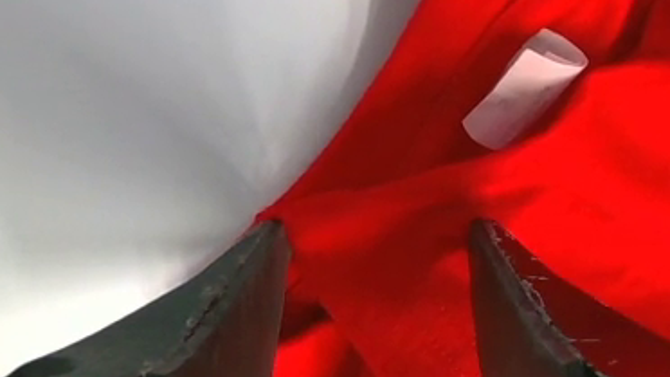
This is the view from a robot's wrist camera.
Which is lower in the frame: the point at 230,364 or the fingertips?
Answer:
The point at 230,364.
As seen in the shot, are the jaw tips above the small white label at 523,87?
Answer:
No.
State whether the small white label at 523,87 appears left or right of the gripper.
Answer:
Right.
